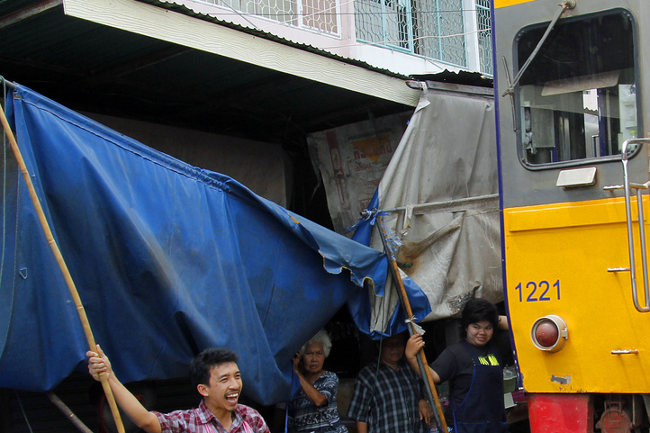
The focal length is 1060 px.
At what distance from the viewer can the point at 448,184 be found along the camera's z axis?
26.3 feet

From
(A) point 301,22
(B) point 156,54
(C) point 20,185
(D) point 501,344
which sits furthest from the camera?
(A) point 301,22

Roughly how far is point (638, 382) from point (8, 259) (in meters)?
3.22

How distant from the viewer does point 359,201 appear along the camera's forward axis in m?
8.33

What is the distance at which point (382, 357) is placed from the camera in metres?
7.53

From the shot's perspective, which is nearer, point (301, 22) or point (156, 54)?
point (156, 54)

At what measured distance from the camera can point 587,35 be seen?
235 inches

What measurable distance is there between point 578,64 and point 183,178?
2321 mm

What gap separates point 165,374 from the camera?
5825mm

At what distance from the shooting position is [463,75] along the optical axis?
8391 mm

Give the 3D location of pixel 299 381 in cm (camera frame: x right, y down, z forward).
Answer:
(-17, 112, 729)

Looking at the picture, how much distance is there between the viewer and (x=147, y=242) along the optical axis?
5579 mm

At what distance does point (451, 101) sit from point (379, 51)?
21.7 feet

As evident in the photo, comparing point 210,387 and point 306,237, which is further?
point 306,237

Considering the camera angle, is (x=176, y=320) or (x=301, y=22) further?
(x=301, y=22)

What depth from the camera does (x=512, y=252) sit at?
6127 millimetres

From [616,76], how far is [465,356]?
2.26 metres

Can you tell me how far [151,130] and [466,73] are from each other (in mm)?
2451

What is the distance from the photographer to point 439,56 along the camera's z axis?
53.3 feet

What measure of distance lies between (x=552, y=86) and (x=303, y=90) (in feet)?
7.17

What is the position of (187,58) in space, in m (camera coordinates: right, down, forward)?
(-0.82, -0.95, 6.74)

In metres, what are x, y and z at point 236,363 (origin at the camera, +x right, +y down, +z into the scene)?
(-0.43, 0.73, 5.33)

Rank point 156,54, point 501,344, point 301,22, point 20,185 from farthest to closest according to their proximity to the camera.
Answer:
1. point 301,22
2. point 501,344
3. point 156,54
4. point 20,185
